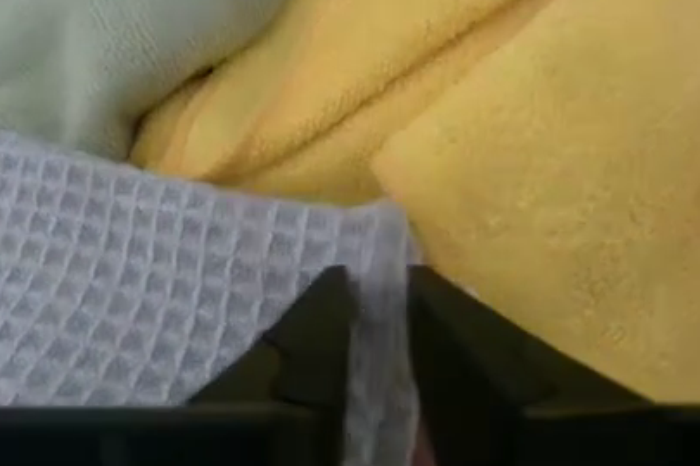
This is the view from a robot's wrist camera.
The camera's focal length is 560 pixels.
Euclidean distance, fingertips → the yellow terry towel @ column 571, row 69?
About 6 centimetres
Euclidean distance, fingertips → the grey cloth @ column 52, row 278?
About 7 centimetres
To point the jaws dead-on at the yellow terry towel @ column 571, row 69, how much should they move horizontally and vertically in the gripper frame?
4 centimetres right; 4 centimetres up
